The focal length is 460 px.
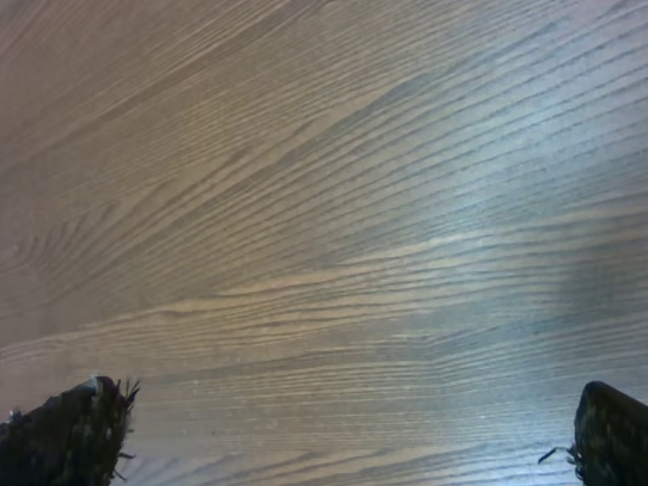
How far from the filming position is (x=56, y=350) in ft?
1.915

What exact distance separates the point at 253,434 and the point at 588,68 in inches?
16.54

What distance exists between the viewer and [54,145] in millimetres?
538

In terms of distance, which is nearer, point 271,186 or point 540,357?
point 540,357

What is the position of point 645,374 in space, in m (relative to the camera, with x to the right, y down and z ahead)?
(0.213, 0.087, 0.286)

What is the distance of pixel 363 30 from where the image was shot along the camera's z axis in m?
0.348

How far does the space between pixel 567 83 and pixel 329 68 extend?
0.178m

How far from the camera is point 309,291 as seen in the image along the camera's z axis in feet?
1.314

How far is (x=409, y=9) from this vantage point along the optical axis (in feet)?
1.079

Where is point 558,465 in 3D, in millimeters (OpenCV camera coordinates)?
(171, 162, 320)

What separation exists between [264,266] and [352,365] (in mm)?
118

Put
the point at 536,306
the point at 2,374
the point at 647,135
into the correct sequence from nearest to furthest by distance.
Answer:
the point at 647,135, the point at 536,306, the point at 2,374

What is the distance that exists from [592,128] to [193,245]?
0.357m

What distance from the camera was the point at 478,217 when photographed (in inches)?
12.76

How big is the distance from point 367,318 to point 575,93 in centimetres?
22.5

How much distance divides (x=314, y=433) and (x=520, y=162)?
0.963 ft

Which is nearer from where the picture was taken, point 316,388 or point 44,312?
point 316,388

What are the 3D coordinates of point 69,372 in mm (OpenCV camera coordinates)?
(-308, 158, 577)

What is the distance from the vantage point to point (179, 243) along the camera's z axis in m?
0.466

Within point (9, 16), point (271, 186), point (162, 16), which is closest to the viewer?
point (271, 186)

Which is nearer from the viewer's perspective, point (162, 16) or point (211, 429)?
point (162, 16)

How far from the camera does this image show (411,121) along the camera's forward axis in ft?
1.112

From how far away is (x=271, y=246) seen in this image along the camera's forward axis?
16.29 inches
